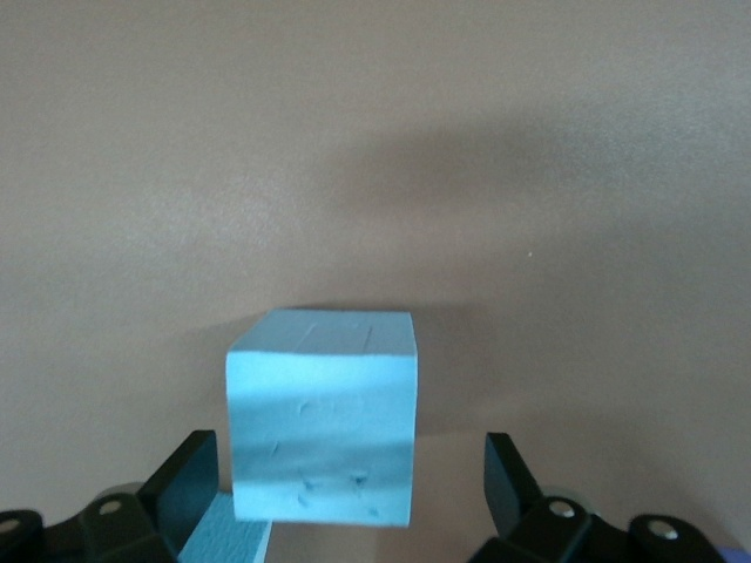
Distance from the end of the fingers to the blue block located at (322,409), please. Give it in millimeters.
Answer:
About 34 mm
